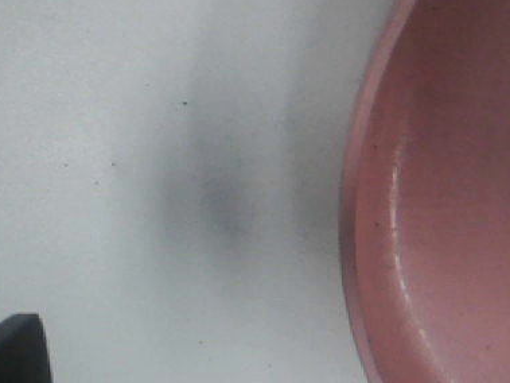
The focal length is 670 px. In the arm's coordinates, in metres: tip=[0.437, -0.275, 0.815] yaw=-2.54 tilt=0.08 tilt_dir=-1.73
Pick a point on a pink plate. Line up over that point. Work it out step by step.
Pink plate: at (491, 196)
Where the gripper would land: (267, 226)
Gap right in the picture ~ 0.059 m
Gap up in the picture ~ 0.008 m
Picture right, in the arm's axes = (cos(yaw), sin(yaw)) = (cos(-2.54), sin(-2.54)) = (-0.824, -0.566)
Picture up, in the arm's axes = (-sin(yaw), cos(yaw)) = (0.566, -0.824)
Move = gap right * picture right + gap up * picture up = 0.059 * (-0.824, -0.566) + 0.008 * (0.566, -0.824) = (-0.044, -0.040) m
Target = tip + move = (0.437, -0.275) + (-0.044, -0.040) = (0.393, -0.315) m
Length of the move = sqrt((-0.044)**2 + (-0.040)**2) = 0.059 m
Lined up before the move (within 0.02 m)? 0.059 >= 0.02, so no
